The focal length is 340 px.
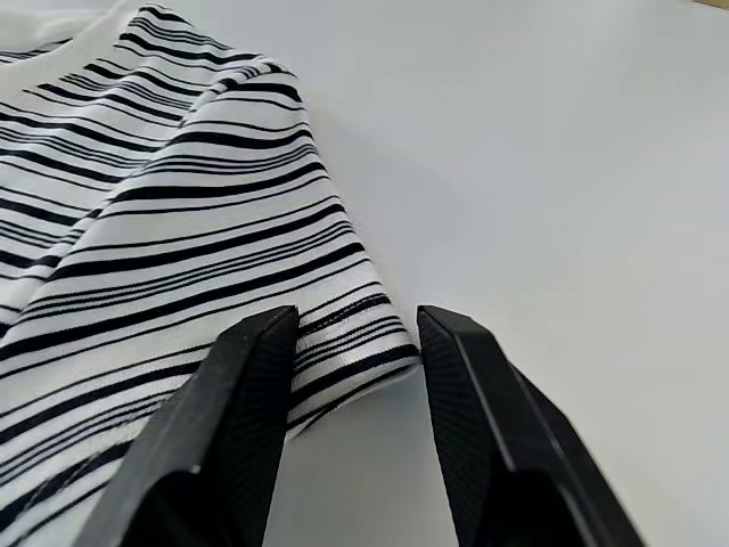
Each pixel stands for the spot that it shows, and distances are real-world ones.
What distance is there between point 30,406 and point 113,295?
0.033 metres

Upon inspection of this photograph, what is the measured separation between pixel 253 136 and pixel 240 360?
99 mm

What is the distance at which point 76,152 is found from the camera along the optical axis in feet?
0.421

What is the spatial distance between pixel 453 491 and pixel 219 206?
10.8 centimetres

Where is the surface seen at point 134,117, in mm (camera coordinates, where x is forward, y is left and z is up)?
(143, 94, 72)

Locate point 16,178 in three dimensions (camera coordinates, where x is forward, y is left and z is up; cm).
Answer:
(11.9, 12.1, 4.0)

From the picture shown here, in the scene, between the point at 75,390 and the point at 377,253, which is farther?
the point at 377,253

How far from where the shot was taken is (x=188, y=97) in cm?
15.1

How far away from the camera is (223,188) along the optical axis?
121 mm

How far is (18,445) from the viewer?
0.074 metres

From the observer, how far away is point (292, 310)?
0.095 meters

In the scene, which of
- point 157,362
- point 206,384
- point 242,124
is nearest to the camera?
point 206,384

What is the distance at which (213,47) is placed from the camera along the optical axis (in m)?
0.164

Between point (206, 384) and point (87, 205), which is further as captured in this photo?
point (87, 205)

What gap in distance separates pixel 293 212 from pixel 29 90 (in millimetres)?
131

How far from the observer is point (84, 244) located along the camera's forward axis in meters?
0.102

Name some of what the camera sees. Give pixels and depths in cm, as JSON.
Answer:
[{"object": "sleeve hem", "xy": [341, 329], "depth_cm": 9.7}]

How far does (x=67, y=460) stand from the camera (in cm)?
7.3
